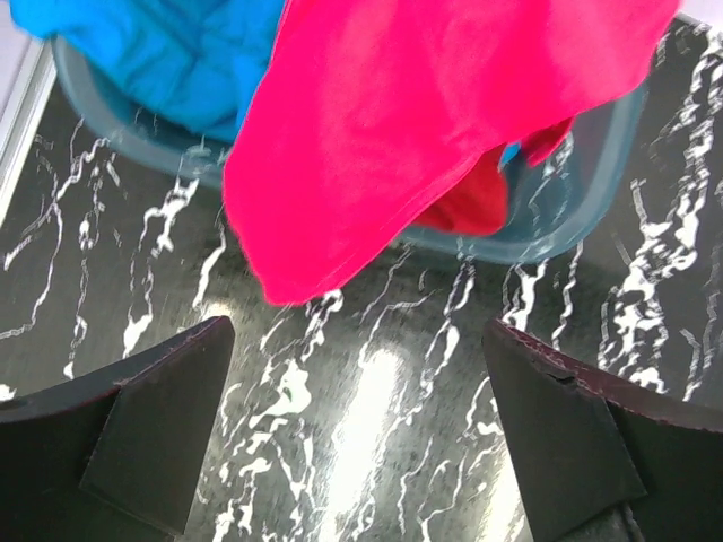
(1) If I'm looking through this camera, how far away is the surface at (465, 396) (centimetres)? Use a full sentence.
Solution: The camera sees the surface at (465, 396) at a depth of 35.6cm.
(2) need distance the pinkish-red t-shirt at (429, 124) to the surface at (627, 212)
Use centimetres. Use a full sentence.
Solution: Taking depth into account, the pinkish-red t-shirt at (429, 124) and the surface at (627, 212) are 25.7cm apart.
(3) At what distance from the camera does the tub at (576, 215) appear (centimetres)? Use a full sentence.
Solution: The range from the camera to the tub at (576, 215) is 29.3cm.
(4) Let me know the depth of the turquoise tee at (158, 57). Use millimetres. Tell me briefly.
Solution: The turquoise tee at (158, 57) is at a depth of 281mm.
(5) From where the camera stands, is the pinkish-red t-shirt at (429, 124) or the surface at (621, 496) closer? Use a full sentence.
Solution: When the pinkish-red t-shirt at (429, 124) and the surface at (621, 496) are compared by distance to the camera, the closer is the surface at (621, 496).
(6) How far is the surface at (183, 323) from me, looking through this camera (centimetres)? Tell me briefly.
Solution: The surface at (183, 323) lies at roughly 32.8cm from the camera.
